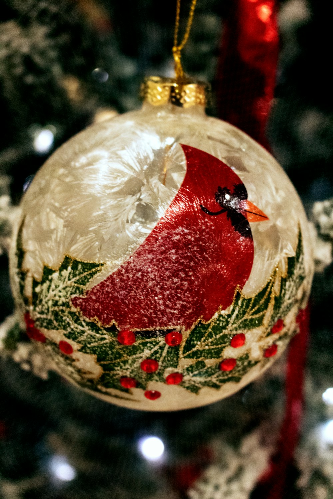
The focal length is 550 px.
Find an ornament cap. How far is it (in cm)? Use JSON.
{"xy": [174, 91], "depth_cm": 15.5}
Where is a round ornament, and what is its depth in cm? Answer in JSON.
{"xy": [161, 254], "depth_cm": 13.4}
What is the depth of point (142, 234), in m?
0.134
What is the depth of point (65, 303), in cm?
14.0
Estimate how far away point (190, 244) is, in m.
0.135
